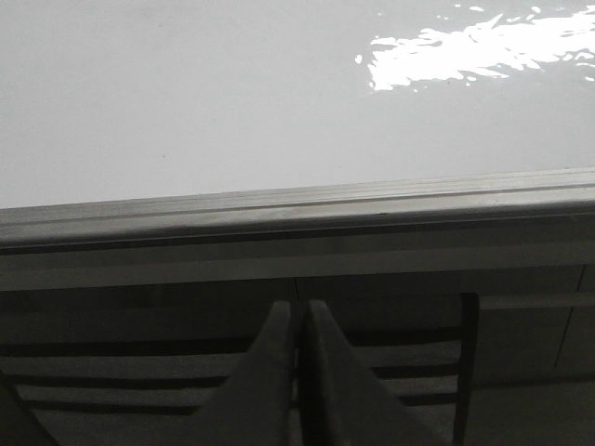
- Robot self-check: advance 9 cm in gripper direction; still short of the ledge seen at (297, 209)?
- yes
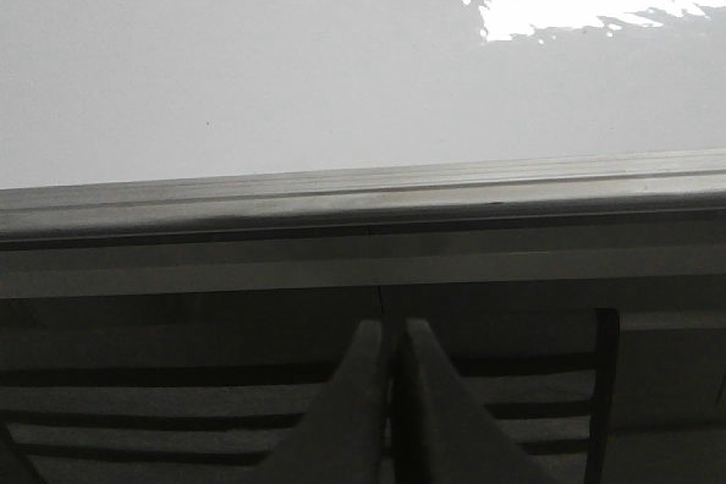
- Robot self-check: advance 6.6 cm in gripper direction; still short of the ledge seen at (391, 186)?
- yes
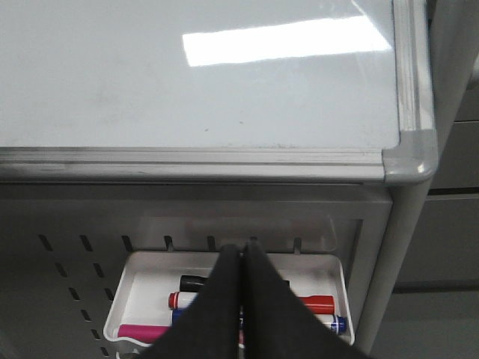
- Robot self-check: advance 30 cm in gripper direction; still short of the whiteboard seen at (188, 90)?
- no
